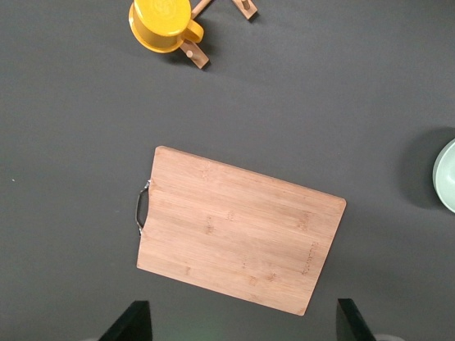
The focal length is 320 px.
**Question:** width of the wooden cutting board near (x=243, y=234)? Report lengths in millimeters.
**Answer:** 325

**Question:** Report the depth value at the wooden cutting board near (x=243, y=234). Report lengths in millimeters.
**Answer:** 562

